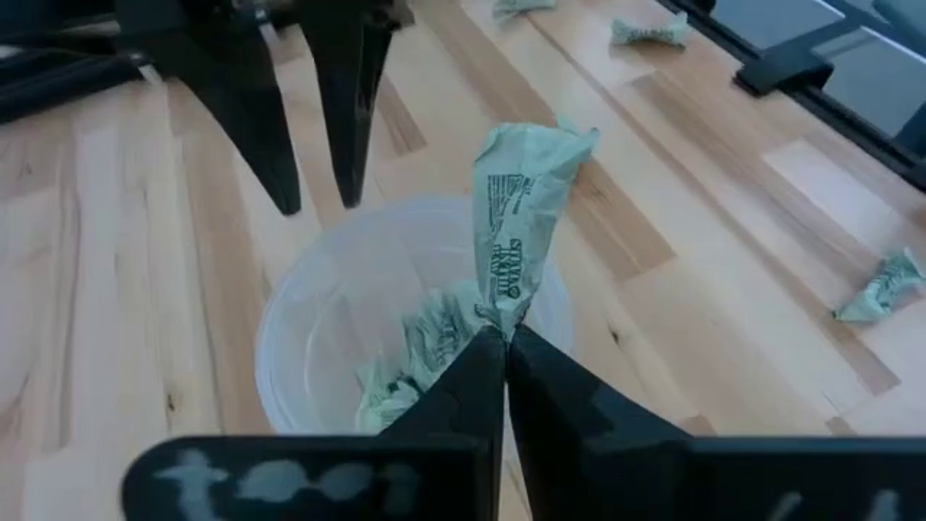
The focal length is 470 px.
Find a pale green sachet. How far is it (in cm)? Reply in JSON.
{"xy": [531, 157], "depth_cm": 10.3}
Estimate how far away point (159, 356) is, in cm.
25.9
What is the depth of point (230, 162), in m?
0.34
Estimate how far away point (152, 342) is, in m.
0.27
